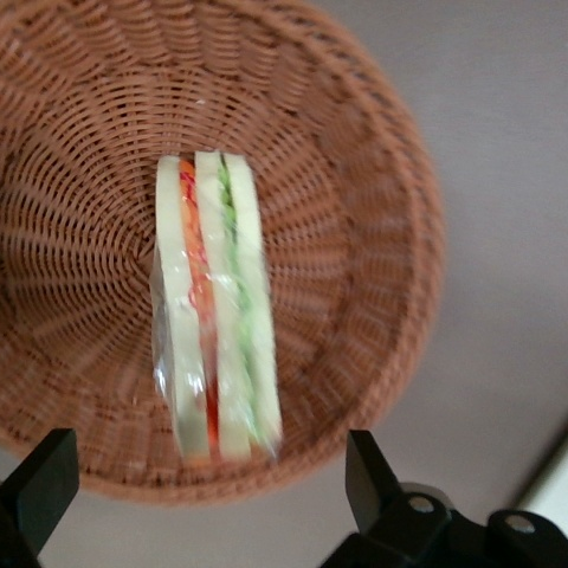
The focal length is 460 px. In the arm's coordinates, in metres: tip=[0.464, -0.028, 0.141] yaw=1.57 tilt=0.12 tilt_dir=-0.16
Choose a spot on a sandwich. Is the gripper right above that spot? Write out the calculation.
Sandwich: pixel (220, 381)
Where the gripper would land: (221, 392)
Offset right in the picture ≈ -0.001 m
Offset up in the picture ≈ 0.004 m
Picture right, in the arm's axes = (cos(yaw), sin(yaw)) = (cos(1.57), sin(1.57)) = (0.001, 1.000)
Picture up, in the arm's axes = (-sin(yaw), cos(yaw)) = (-1.000, 0.001)
Move = offset right * picture right + offset up * picture up = -0.001 * (0.001, 1.000) + 0.004 * (-1.000, 0.001) = (-0.004, -0.001) m
New position = tip + move = (0.464, -0.028) + (-0.004, -0.001) = (0.460, -0.029) m
Length of the move = sqrt((-0.004)^2 + (-0.001)^2) = 0.004 m
Lined up (within 0.02 m)? 0.004 < 0.02, so yes
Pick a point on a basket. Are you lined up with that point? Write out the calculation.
Basket: pixel (37, 123)
Where the gripper would land: (221, 392)
Offset right in the picture ≈ -0.107 m
Offset up in the picture ≈ 0.116 m
Picture right, in the arm's axes = (cos(yaw), sin(yaw)) = (cos(1.57), sin(1.57)) = (0.001, 1.000)
Picture up, in the arm's axes = (-sin(yaw), cos(yaw)) = (-1.000, 0.001)
Move = offset right * picture right + offset up * picture up = -0.107 * (0.001, 1.000) + 0.116 * (-1.000, 0.001) = (-0.116, -0.107) m
New position = tip + move = (0.464, -0.028) + (-0.116, -0.107) = (0.348, -0.135) m
Length of the move = sqrt((-0.116)^2 + (-0.107)^2) = 0.158 m
Lined up (within 0.02 m)? 0.158 >= 0.02, so no
